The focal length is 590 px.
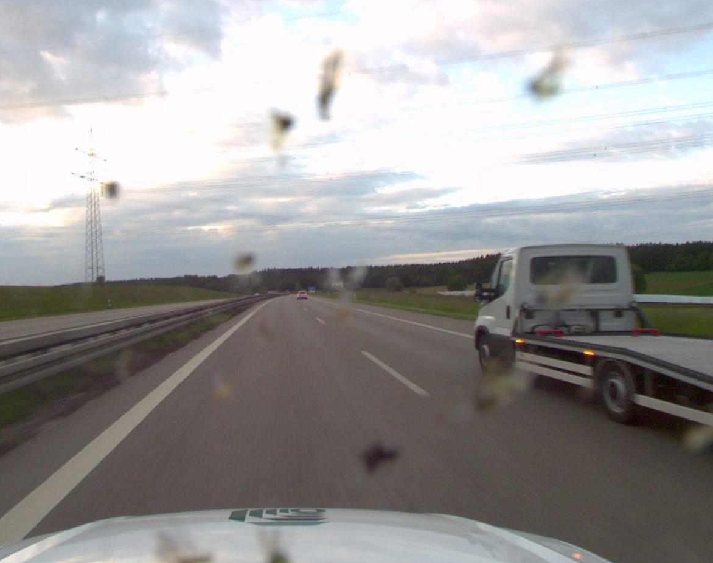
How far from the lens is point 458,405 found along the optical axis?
7750 mm

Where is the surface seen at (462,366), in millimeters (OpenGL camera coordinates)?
(1942, -1595, -11612)

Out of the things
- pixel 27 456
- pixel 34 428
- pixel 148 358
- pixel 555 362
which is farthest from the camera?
pixel 148 358

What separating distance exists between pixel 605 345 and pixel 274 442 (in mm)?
4185

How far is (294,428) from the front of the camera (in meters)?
6.34

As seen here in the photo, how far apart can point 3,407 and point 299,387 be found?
13.4 feet

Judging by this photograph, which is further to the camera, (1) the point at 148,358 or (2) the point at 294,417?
(1) the point at 148,358

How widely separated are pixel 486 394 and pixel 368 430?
9.36 ft

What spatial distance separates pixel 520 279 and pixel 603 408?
8.45 ft

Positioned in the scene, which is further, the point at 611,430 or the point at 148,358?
the point at 148,358

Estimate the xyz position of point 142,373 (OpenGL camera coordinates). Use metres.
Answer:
(-3.96, -1.67, -10.39)

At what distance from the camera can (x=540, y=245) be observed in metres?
9.08

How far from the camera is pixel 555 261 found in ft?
28.5

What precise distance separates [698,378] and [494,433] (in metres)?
1.85

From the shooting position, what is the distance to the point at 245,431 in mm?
6192

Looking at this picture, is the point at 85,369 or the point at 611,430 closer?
the point at 611,430

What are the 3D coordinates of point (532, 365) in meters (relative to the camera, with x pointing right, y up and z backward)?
(2.51, -1.21, -9.11)

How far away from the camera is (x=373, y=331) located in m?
20.8

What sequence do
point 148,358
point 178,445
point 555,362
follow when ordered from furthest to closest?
point 148,358 > point 555,362 > point 178,445

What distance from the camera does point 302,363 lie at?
12.1m

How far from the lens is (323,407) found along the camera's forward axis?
25.0 feet

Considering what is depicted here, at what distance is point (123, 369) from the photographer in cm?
1075

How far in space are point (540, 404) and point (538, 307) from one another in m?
1.57
